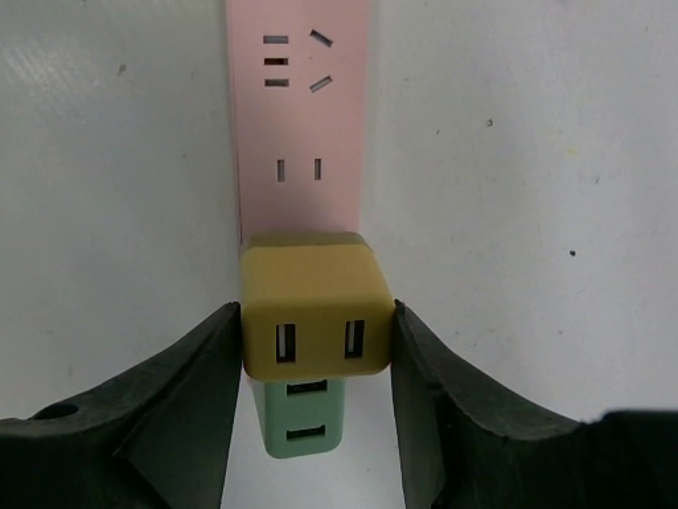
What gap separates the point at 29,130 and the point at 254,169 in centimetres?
8.0

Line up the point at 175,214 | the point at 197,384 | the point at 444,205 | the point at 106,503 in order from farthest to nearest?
the point at 444,205
the point at 175,214
the point at 197,384
the point at 106,503

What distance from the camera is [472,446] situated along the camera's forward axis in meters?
0.061

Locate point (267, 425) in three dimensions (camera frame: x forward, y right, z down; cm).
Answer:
(16.1, -2.2, 5.3)

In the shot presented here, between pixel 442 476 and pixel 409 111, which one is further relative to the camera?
pixel 409 111

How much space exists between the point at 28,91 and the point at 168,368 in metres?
0.130

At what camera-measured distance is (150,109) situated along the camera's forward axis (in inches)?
7.19

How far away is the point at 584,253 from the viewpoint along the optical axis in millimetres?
254

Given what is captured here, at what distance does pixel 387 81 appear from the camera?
0.198 metres

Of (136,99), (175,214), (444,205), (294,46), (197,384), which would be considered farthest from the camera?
(444,205)

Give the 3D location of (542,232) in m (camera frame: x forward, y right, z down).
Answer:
(0.243, 0.095, -0.011)

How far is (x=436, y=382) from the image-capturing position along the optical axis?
8.9 cm

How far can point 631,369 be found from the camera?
297 millimetres

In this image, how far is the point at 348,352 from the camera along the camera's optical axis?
0.138 metres

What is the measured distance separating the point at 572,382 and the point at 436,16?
0.691 feet

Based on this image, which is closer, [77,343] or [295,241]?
[295,241]

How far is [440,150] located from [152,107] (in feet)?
0.371

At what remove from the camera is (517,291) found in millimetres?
255

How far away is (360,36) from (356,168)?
43 mm

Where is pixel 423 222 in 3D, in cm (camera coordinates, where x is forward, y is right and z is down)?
(22.7, 3.7, -1.4)

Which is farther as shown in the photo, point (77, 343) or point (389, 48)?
point (77, 343)

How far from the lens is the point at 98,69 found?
0.570ft

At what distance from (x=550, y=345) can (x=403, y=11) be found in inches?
7.26
